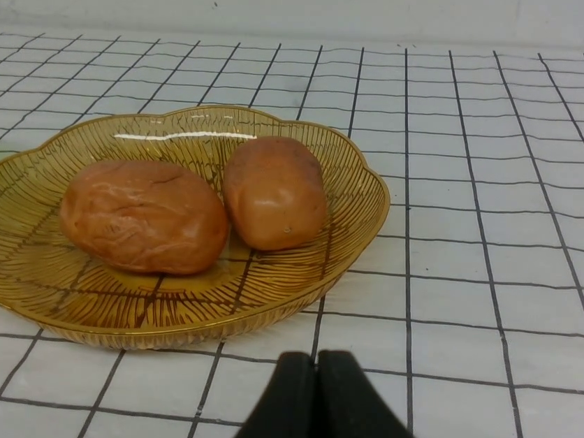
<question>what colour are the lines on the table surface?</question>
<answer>the lines are black.</answer>
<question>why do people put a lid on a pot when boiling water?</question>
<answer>it traps the heat so the water boils faster.</answer>
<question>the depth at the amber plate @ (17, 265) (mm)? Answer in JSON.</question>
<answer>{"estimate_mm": 374}</answer>
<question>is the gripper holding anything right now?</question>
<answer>no, there's nothing in the gripper.</answer>
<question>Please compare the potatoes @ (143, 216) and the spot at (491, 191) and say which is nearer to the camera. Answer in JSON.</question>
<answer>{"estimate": "potatoes @ (143, 216)"}</answer>
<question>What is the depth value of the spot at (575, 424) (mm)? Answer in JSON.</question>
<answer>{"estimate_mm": 286}</answer>
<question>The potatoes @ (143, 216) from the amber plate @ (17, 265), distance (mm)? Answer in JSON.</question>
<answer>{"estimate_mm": 96}</answer>
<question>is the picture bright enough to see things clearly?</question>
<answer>yes, it's well lit and the objects are easy to make out.</answer>
